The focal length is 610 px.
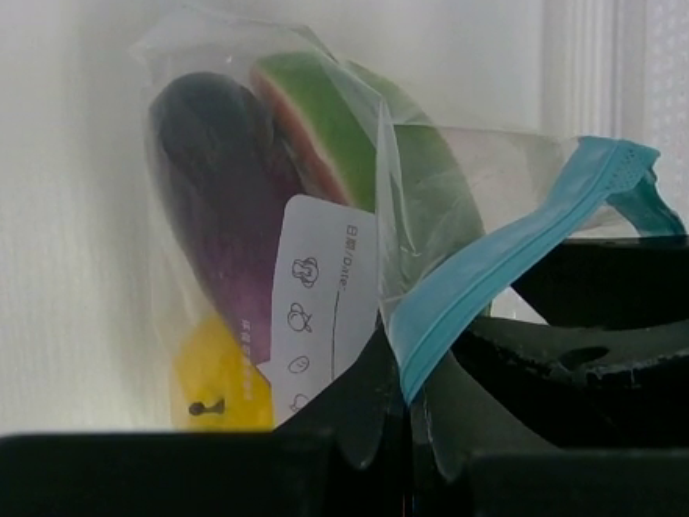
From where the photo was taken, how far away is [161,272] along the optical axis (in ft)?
0.900

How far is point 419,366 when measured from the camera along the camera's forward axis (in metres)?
0.109

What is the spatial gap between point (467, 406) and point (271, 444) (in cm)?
6.1

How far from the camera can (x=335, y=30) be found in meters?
0.287

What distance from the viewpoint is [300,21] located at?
0.282 metres

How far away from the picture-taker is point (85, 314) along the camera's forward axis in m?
0.267

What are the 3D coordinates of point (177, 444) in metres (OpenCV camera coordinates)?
(-0.009, 0.011, 0.036)

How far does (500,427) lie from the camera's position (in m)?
0.083

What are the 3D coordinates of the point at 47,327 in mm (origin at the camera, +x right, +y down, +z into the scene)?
(-122, 28, 263)

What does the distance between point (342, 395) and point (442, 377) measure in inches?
0.76

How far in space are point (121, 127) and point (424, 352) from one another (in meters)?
0.199

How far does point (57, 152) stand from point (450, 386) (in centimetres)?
21.6

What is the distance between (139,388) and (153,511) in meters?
0.260

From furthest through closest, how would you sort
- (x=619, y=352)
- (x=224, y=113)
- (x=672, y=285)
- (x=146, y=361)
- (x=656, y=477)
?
(x=146, y=361) > (x=224, y=113) > (x=672, y=285) > (x=619, y=352) > (x=656, y=477)

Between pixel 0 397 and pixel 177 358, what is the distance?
6.9 centimetres

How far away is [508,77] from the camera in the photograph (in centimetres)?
31.9

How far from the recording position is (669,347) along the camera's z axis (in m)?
0.091

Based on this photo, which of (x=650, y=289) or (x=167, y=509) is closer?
(x=167, y=509)

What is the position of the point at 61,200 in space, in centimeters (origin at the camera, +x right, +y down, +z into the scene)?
(-11.5, -2.4, 26.0)

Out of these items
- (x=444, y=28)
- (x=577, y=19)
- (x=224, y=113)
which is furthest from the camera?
(x=577, y=19)

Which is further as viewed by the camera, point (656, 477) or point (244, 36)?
point (244, 36)

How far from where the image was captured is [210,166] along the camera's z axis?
223mm

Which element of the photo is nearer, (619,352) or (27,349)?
(619,352)
